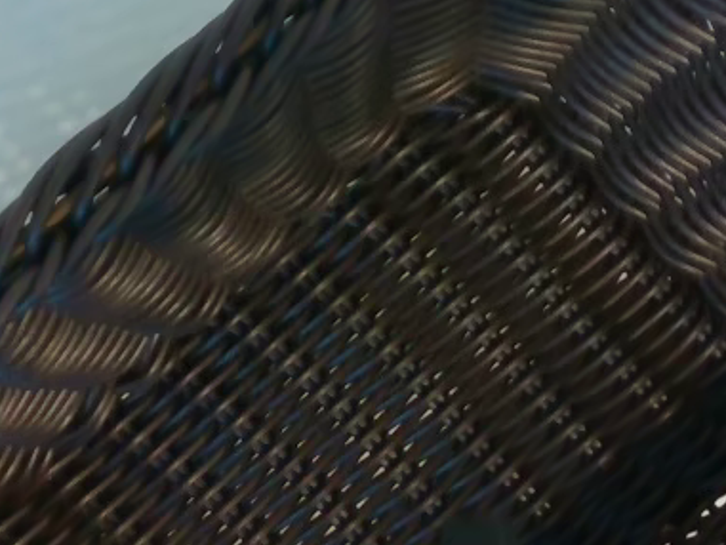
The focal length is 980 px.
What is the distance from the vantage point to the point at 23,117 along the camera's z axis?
288mm

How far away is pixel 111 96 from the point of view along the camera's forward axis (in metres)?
0.287

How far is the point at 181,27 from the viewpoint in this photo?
0.286 metres

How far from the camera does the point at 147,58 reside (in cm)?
28.7

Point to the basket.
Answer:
[292,387]

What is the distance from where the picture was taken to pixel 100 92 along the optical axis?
0.944 ft

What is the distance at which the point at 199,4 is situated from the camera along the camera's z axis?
28.6 centimetres

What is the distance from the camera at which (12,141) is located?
28.8 centimetres
